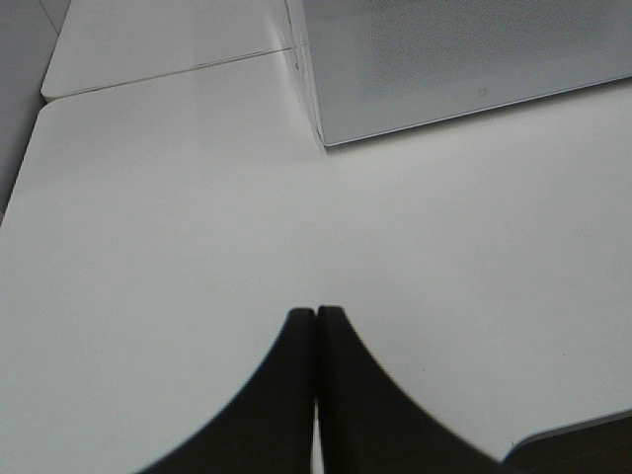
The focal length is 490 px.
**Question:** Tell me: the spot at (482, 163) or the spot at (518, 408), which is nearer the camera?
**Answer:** spot at (518, 408)

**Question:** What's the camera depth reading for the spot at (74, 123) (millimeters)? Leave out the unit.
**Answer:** 658

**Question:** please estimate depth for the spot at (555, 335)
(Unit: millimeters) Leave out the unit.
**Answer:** 372

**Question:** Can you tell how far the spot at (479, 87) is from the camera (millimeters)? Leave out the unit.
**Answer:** 509

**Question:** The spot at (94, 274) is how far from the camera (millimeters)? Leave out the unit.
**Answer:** 477

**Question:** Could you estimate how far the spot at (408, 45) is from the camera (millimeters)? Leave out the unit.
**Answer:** 454

